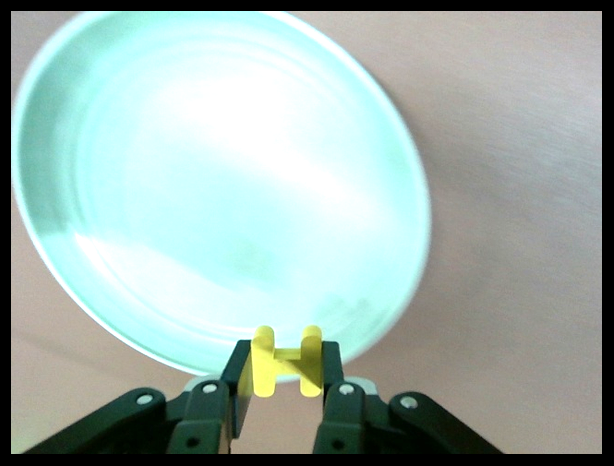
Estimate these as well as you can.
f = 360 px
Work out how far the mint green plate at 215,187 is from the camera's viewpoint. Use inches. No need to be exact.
7 inches
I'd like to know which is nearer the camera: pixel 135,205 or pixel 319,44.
pixel 319,44
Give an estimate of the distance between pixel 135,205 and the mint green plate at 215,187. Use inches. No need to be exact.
2 inches
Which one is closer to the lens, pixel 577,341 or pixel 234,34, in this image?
pixel 234,34
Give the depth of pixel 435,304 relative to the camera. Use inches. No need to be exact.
8 inches
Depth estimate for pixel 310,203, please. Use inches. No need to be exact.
7 inches
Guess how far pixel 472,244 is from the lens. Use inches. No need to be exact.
7 inches
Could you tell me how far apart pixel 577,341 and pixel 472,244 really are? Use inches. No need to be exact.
4 inches
